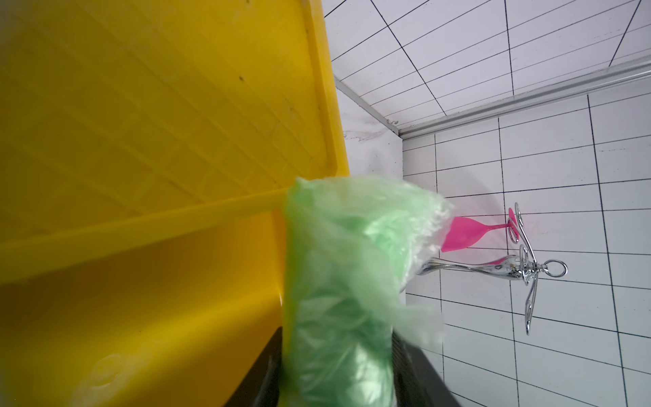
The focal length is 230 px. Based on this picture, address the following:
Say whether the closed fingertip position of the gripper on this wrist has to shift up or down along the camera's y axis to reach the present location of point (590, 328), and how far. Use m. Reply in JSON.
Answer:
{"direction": "down", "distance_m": 0.188}

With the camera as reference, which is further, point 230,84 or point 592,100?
point 592,100

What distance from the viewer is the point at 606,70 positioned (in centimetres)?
47.2

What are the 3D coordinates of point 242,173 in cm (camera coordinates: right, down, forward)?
(-2.9, -0.9, 7.2)

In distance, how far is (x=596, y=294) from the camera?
46.4 centimetres

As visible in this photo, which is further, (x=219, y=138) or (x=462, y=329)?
(x=462, y=329)

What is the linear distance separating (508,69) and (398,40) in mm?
255

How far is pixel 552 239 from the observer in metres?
0.514

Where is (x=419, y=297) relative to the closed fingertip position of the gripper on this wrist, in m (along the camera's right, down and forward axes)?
(0.249, 0.210, 0.584)

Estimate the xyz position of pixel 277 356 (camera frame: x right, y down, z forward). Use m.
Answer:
(-0.019, 0.048, 0.076)

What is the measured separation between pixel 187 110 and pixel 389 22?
432mm

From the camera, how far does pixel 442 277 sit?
2.118 feet

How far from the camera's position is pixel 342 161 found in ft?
0.362

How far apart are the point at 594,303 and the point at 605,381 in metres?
0.139

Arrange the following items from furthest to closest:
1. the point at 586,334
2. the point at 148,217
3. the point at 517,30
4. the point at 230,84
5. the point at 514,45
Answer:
1. the point at 586,334
2. the point at 514,45
3. the point at 517,30
4. the point at 230,84
5. the point at 148,217

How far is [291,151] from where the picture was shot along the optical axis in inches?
3.54

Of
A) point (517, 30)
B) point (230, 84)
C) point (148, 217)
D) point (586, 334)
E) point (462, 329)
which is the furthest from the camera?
point (462, 329)

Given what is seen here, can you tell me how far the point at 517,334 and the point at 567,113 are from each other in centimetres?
49.1

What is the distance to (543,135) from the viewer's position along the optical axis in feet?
1.771

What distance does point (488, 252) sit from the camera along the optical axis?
1.870 feet

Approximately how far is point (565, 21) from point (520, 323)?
568mm

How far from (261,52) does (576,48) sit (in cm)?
62.7

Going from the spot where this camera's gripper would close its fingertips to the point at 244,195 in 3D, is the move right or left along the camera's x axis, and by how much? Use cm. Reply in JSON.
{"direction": "left", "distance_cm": 2.9}

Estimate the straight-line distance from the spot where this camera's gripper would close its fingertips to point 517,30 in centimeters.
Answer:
54.2

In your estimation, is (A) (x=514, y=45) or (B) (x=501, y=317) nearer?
(A) (x=514, y=45)

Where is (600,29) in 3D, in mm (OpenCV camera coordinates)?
(449, -279, 386)

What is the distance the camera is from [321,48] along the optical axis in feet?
0.338
